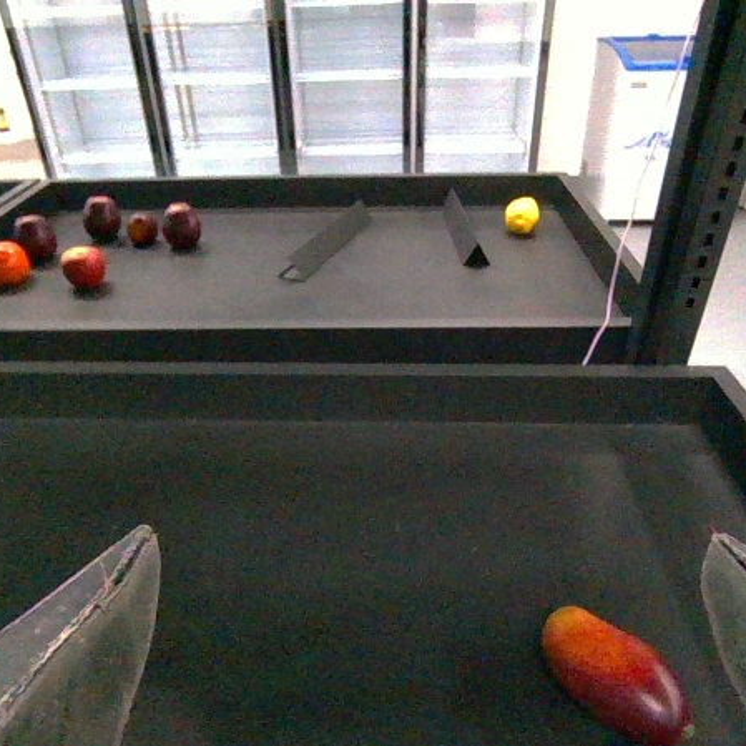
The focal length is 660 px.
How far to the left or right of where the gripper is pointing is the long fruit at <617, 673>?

Maybe 16.7 centimeters right.

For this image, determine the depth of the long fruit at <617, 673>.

The long fruit at <617, 673> sits about 47.8 centimeters away.

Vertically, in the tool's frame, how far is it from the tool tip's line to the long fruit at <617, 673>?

Target offset 33.8 centimeters down.

